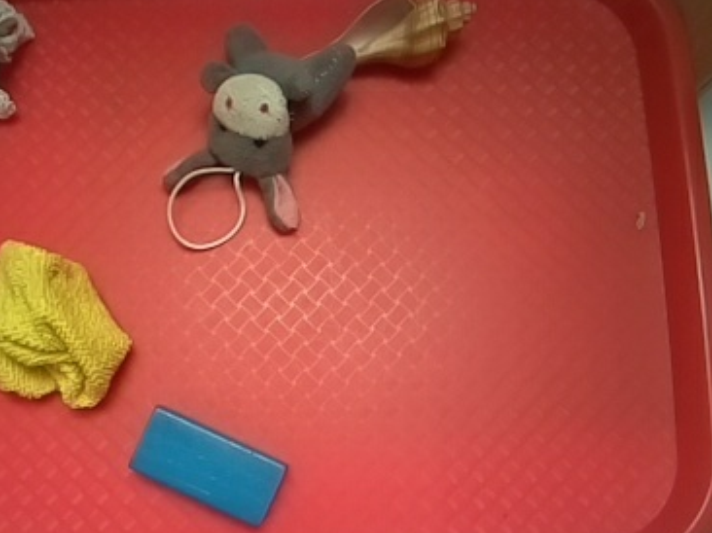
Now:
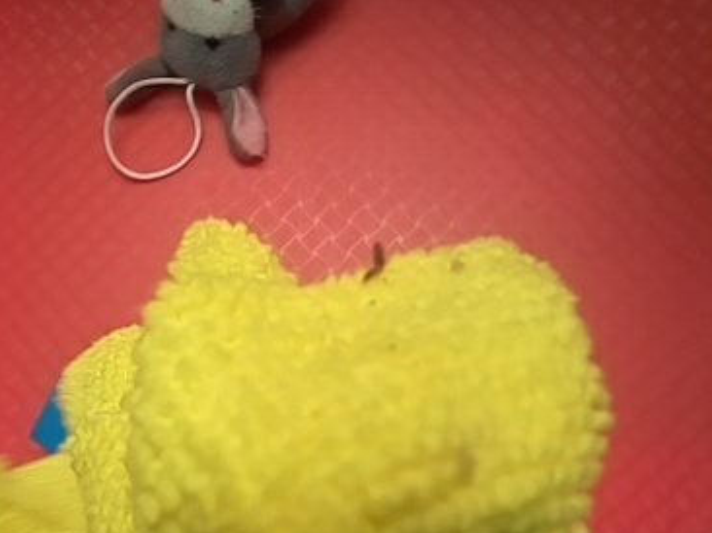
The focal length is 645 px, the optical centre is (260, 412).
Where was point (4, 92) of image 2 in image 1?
[68, 176]
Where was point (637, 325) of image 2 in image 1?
[590, 345]
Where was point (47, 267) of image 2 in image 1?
[122, 324]
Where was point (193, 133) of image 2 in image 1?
[238, 210]
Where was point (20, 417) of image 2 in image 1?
[110, 450]
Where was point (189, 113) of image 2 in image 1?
[235, 194]
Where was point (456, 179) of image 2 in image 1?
[448, 240]
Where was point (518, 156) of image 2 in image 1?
[493, 220]
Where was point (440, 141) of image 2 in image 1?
[433, 210]
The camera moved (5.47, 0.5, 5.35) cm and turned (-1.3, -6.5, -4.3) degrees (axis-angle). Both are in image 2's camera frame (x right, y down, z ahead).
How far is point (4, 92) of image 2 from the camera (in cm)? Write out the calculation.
Match in image 1: (68, 176)
Lens distortion: too large to triangulate
Depth by eye ≈ 24.9 cm
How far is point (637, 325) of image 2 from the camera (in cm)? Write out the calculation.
Match in image 1: (590, 345)
Lens distortion: too large to triangulate
Depth by eye ≈ 21.4 cm
